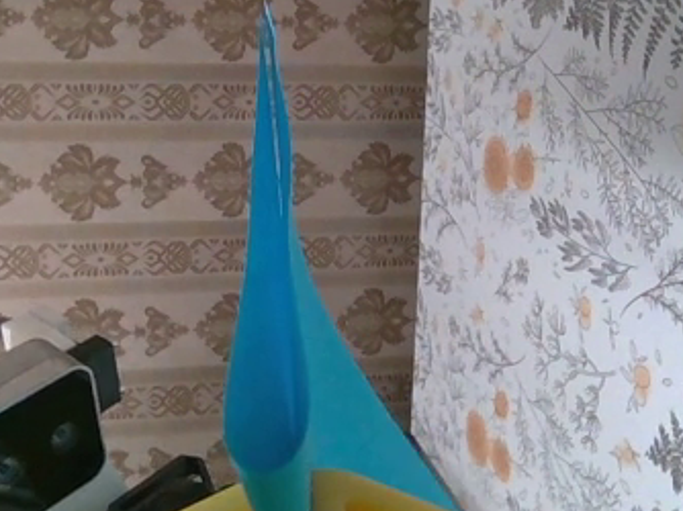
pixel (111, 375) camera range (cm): 24.1
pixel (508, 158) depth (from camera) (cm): 53.2
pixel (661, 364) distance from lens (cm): 38.7
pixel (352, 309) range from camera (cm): 78.1
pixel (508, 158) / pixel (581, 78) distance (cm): 10.1
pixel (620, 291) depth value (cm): 41.5
